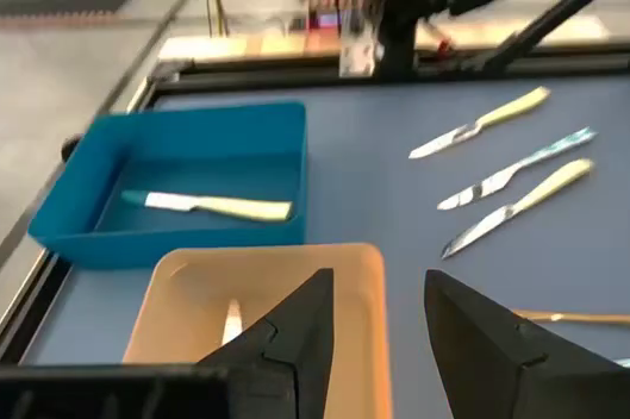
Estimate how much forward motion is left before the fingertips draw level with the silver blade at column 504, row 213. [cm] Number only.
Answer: 28.6
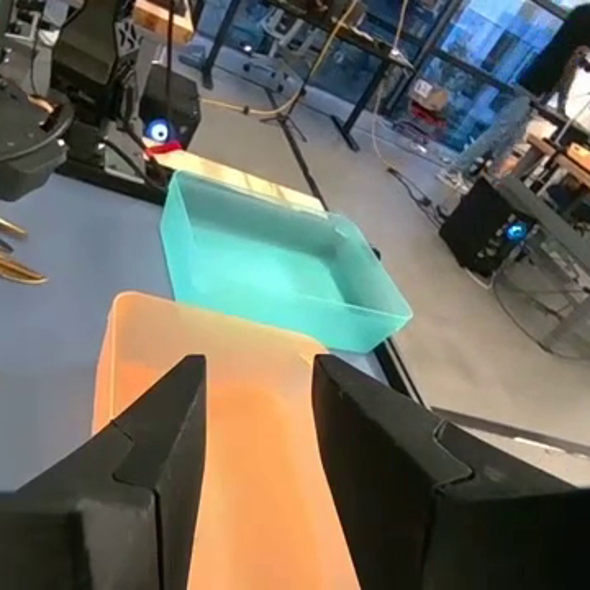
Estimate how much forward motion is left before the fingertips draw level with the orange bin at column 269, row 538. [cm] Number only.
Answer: 18.4
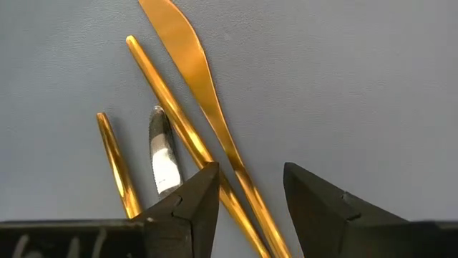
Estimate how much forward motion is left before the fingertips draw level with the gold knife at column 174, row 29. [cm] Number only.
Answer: 1.6
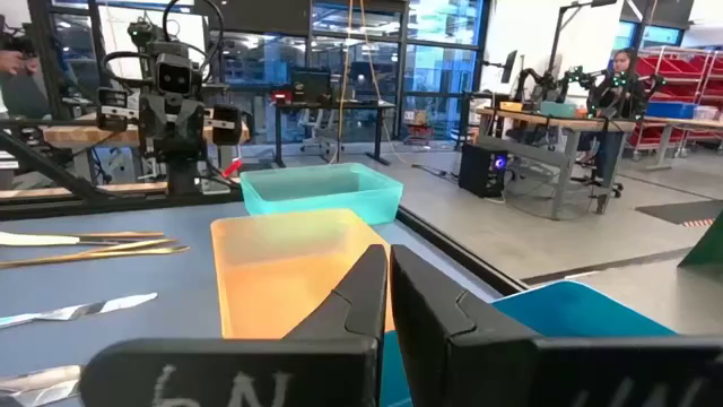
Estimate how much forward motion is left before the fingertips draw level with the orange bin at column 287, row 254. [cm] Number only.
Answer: 34.7
